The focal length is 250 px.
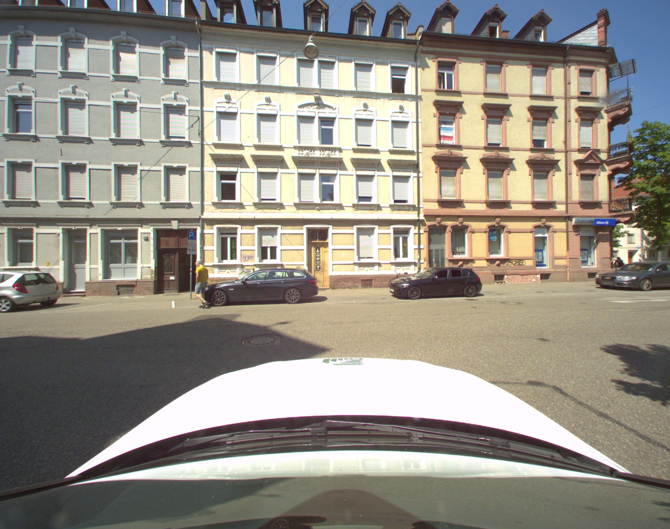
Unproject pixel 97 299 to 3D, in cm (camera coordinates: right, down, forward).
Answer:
(-1280, 190, 1327)

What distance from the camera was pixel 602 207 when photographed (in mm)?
17441

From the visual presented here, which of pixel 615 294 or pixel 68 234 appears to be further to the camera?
pixel 68 234

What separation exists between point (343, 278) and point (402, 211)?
5637 millimetres

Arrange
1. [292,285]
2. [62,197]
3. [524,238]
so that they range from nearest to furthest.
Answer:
[292,285]
[62,197]
[524,238]

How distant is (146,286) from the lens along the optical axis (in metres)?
14.3

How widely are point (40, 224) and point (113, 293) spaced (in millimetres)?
5324

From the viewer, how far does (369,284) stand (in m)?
15.7

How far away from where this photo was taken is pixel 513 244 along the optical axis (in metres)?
16.8

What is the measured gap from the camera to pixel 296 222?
15.3m

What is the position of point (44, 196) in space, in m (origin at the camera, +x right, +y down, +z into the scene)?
(-16.27, -3.61, 13.83)

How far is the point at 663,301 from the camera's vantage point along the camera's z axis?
8.96 metres

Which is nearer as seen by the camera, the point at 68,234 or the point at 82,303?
the point at 82,303

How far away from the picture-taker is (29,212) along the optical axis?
45.1ft

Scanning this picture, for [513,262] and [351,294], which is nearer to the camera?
[351,294]

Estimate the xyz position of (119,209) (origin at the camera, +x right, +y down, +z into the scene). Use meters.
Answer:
(-12.49, -2.99, 14.20)

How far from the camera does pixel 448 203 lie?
16433 millimetres

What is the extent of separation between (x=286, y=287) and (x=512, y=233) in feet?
51.0

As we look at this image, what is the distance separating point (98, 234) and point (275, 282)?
11610 mm

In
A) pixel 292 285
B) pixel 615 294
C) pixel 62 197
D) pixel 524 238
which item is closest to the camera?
pixel 292 285

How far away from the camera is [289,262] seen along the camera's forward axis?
1522cm

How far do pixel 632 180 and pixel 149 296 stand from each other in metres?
36.0

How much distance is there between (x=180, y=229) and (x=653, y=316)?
1958cm
